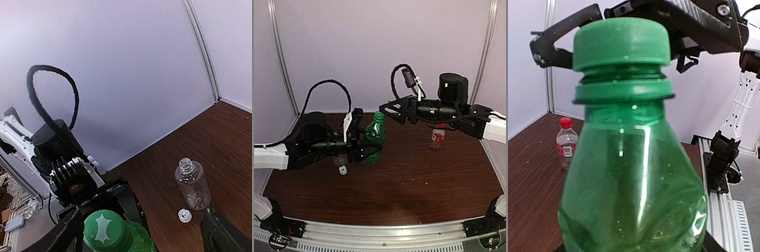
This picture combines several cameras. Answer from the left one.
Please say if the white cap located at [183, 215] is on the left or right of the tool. My answer: right.
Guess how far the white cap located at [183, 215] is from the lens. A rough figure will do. About 41cm.
